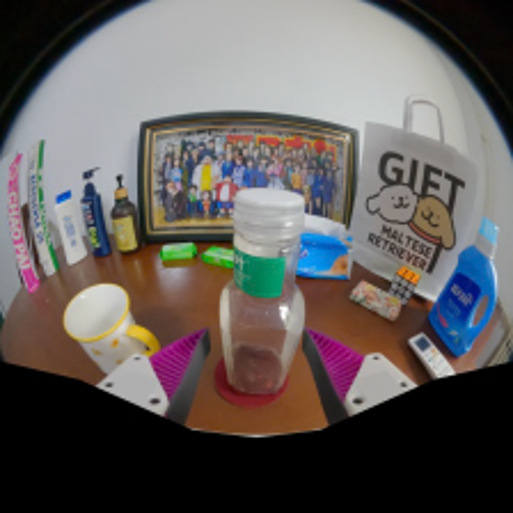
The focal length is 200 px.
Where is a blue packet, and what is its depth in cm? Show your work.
Position in the image: (328, 257)
Endpoints: (322, 278), (327, 237)
Size in the image = √((327 - 322)² + (278 - 237)²) = 41 px
True size ≈ 8.3 cm
Distance from the camera = focal length · true size / size in the image = 200 · 8.3 / 41 = 40.5 cm
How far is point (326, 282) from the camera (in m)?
0.387
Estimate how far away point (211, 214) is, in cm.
49.4
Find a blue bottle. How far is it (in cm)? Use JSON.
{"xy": [92, 202], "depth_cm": 34.9}
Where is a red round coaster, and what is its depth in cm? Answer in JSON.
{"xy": [223, 388], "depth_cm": 18.8}
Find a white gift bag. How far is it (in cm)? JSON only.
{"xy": [417, 200], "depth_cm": 29.5}
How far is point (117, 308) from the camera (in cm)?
20.6
